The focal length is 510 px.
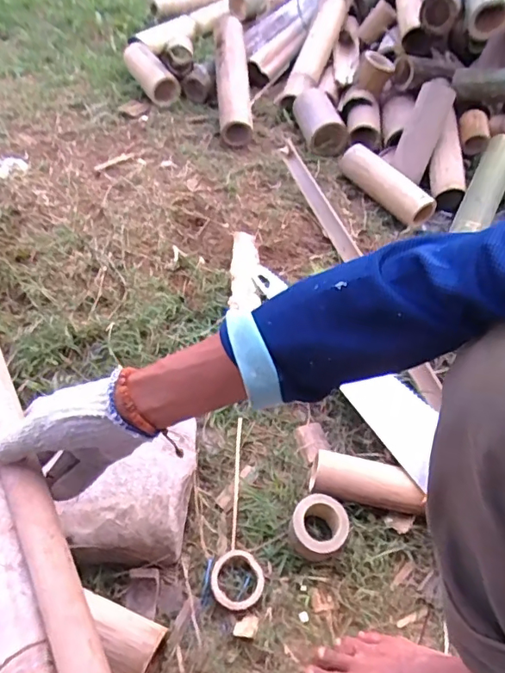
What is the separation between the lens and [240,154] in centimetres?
105.7

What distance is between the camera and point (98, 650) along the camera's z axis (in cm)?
36.2

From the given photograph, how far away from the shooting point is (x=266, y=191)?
981mm

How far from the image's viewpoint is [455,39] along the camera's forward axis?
1177 mm

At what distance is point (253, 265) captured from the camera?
849 millimetres

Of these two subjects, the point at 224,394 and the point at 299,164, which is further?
the point at 299,164

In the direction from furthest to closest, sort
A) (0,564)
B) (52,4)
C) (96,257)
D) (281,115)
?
(52,4) → (281,115) → (96,257) → (0,564)

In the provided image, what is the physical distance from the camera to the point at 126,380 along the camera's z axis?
41.0 centimetres

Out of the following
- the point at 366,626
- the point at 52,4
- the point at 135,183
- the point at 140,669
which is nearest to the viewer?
the point at 140,669

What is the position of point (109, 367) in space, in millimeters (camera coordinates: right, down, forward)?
(-207, 45, 743)

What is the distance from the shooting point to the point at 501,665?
0.41m

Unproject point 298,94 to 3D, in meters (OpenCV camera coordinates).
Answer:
(0.101, -0.533, 1.130)

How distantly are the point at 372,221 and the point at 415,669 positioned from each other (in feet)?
2.25

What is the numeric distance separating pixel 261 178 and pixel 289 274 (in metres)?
0.26

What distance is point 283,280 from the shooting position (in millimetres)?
848

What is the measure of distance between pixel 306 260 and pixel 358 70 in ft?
1.70

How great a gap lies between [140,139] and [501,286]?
962 millimetres

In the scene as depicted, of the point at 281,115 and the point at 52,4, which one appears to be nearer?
the point at 281,115

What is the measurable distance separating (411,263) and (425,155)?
0.82 metres

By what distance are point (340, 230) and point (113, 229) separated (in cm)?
39.2

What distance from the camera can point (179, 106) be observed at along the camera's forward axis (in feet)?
3.75

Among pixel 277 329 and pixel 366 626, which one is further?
pixel 366 626

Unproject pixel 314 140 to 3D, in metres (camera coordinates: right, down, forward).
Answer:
(0.125, -0.398, 1.043)
